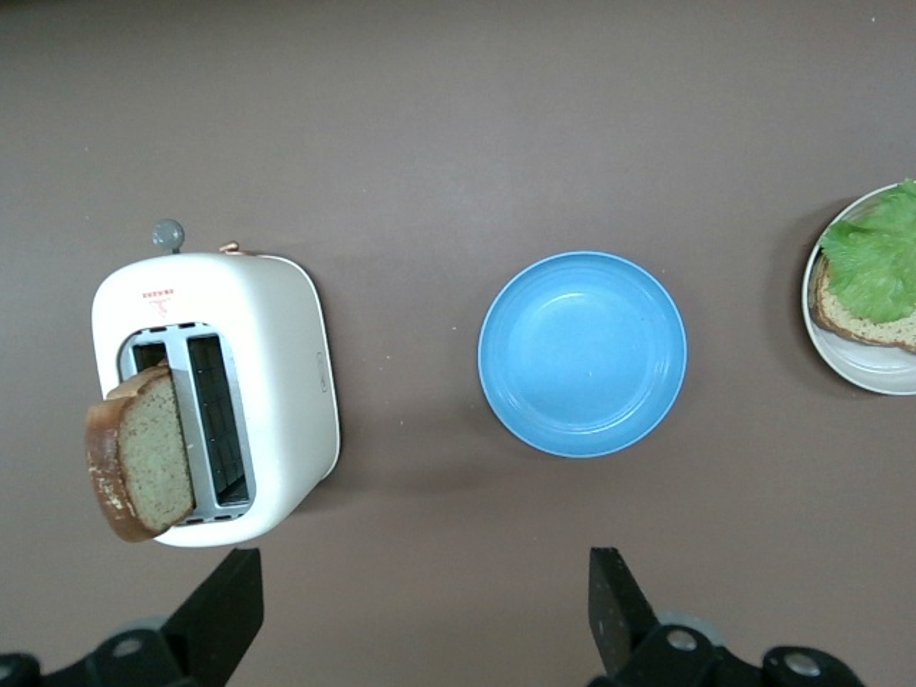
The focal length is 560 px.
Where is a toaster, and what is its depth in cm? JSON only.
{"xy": [234, 318], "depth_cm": 39.9}
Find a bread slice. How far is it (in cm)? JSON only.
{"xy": [135, 440], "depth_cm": 35.5}
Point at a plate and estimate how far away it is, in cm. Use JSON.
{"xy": [583, 339], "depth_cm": 54.5}
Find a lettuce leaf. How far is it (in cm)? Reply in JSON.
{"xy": [869, 246], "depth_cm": 49.9}
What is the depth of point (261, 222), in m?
0.547
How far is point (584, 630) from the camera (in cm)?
58.6
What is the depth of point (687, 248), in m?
0.537
